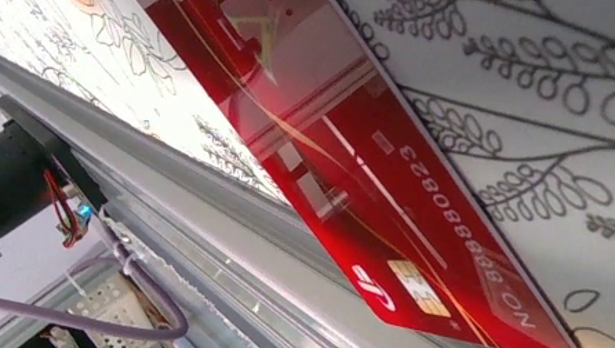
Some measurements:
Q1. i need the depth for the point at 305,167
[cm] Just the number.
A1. 9.5

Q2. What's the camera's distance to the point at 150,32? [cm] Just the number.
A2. 11.3

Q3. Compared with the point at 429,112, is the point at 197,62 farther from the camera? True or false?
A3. true

